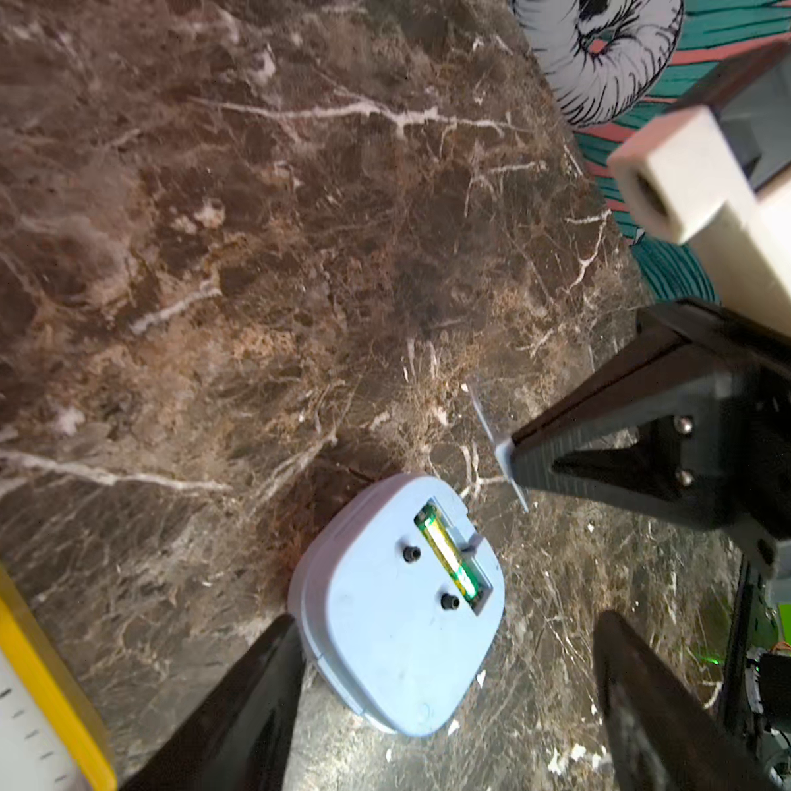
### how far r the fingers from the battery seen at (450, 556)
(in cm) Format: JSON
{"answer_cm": 12.1}

